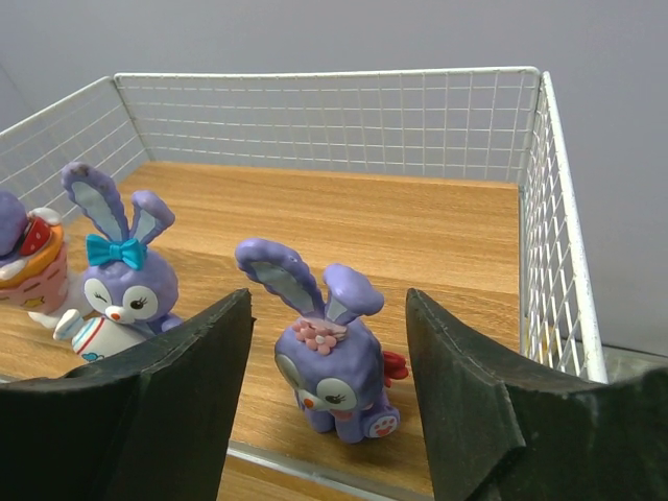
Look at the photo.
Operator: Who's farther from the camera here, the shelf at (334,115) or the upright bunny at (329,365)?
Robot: shelf
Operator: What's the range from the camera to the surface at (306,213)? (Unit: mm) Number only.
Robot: 260
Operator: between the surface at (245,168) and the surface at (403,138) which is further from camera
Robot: surface at (245,168)
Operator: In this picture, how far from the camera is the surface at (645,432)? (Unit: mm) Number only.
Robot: 37
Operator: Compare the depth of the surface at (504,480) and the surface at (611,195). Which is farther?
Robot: surface at (611,195)
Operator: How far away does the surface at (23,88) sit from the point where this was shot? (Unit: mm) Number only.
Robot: 593
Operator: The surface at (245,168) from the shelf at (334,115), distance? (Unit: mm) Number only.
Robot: 85
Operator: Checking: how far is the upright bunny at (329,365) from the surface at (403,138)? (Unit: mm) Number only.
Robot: 179
